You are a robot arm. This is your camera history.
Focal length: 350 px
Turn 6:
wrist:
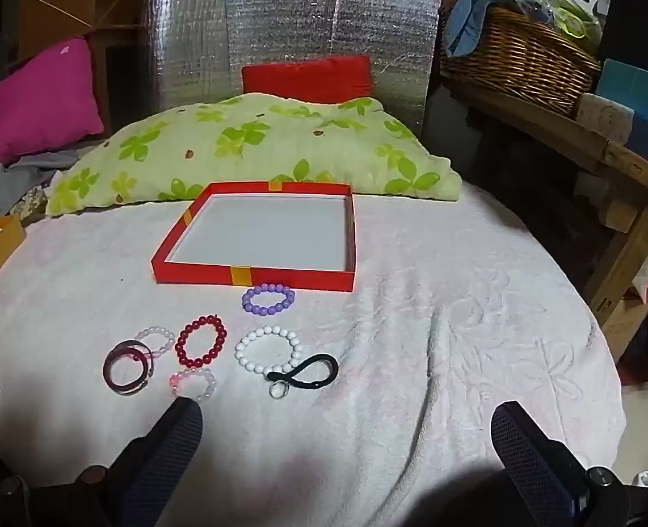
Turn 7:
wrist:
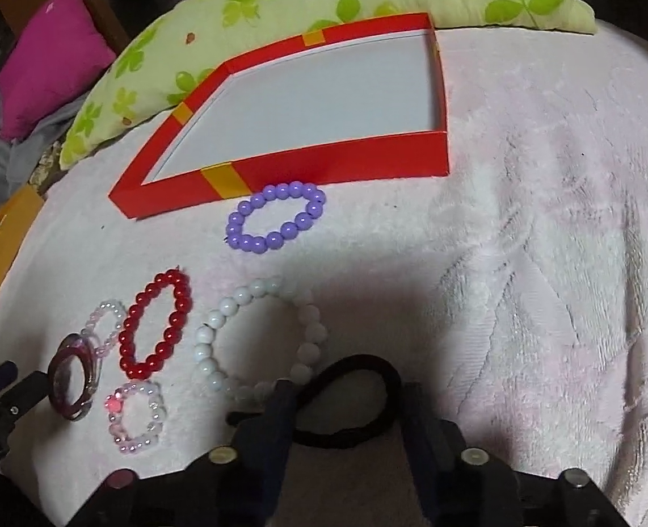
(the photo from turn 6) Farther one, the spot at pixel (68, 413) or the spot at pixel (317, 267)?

The spot at pixel (317, 267)

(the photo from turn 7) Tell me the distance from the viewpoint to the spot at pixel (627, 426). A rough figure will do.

8 cm

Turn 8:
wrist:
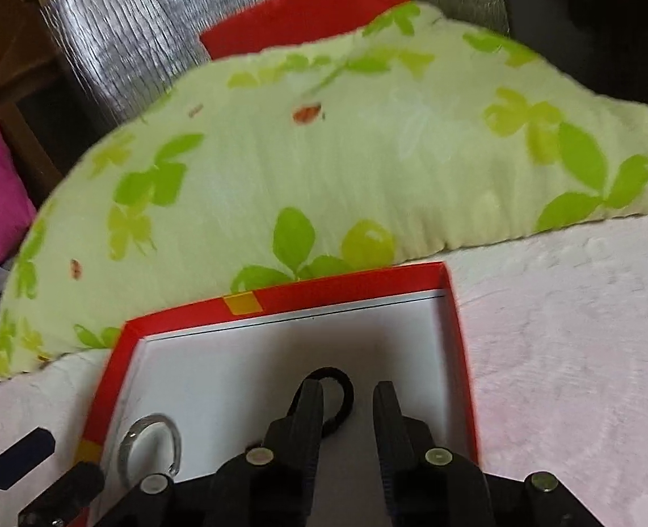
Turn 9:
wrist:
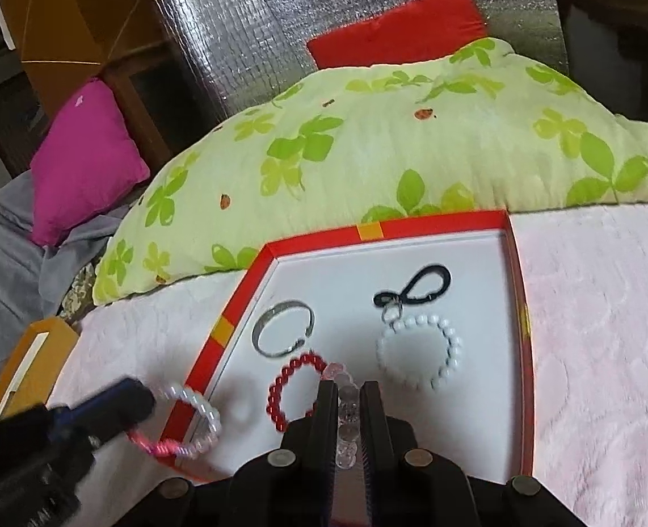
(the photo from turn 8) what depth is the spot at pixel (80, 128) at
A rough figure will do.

73 cm

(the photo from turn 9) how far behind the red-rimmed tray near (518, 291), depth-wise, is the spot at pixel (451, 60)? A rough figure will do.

28 cm

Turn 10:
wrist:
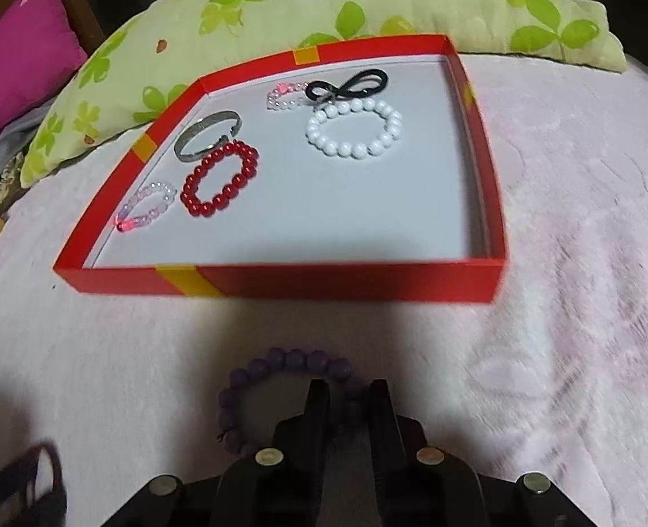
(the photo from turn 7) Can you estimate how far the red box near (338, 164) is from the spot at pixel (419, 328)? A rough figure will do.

10 cm

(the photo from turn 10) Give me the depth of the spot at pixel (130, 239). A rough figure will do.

22 cm

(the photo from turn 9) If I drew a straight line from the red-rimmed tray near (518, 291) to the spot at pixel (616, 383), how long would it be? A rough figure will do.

10 cm

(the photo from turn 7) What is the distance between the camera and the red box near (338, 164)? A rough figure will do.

19 cm

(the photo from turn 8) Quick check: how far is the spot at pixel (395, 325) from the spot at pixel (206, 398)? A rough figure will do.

13 cm

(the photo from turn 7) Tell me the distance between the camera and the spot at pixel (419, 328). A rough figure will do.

14 cm

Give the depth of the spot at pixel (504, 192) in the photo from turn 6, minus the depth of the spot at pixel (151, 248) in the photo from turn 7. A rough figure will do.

88 cm

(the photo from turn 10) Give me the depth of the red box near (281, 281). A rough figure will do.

14 cm

